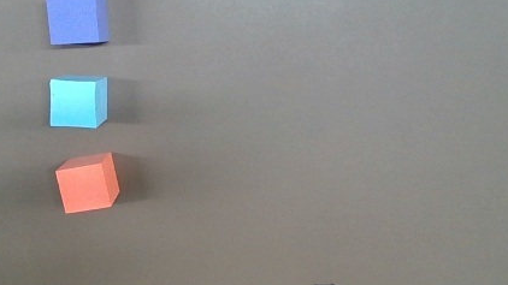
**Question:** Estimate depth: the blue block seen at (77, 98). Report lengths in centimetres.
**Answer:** 58.3 cm.

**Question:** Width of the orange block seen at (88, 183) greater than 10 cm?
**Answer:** No.

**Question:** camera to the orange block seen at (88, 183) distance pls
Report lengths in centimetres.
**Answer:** 60.7 cm.

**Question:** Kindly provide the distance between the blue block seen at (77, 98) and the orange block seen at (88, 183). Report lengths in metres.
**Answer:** 0.113 m.

